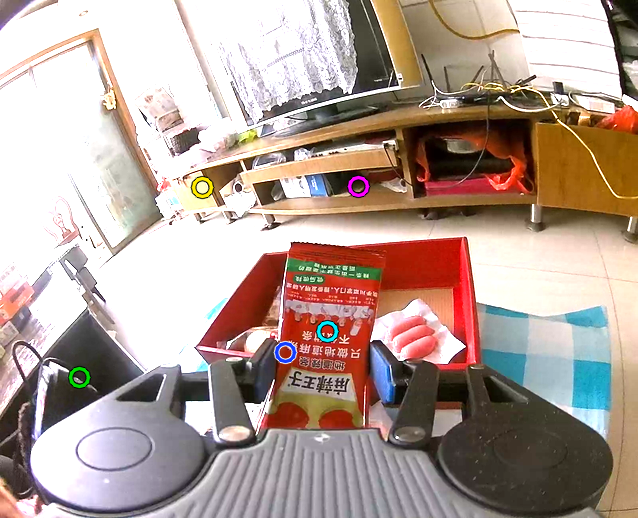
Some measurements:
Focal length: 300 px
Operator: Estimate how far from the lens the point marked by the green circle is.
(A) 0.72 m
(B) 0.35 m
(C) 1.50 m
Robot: B
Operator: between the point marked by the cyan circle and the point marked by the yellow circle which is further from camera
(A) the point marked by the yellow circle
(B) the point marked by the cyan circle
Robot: A
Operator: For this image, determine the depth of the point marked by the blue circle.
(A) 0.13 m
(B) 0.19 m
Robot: A
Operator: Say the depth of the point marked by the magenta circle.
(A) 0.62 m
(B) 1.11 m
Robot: B
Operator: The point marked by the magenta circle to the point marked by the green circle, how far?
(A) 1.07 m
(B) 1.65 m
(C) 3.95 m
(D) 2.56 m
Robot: A
